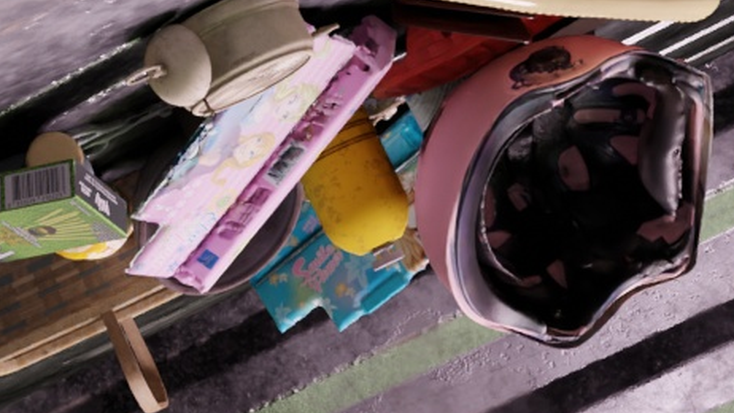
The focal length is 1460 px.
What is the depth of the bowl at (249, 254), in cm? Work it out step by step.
Opposite edges: (134, 193), (302, 193)
Physical size ≈ 13.2 cm
Apparent size = 302 − 134 = 168 px
Distance = focal length × physical size ÷ apparent size = 1460 × 13.2 ÷ 168 = 114.7 cm
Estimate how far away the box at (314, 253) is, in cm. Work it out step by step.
Opposite edges: (422, 127), (260, 300)
Physical size ≈ 22.1 cm
Apparent size = √((422 − 260)² + (300 − 127)²) = 237 px
Distance = focal length × physical size ÷ apparent size = 1460 × 22.1 ÷ 237 = 136.1 cm
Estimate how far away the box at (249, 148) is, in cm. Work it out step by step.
Opposite edges: (370, 15), (155, 279)
Physical size ≈ 23.5 cm
Apparent size = √((370 − 155)² + (279 − 15)²) = 340 px
Distance = focal length × physical size ÷ apparent size = 1460 × 23.5 ÷ 340 = 100.9 cm
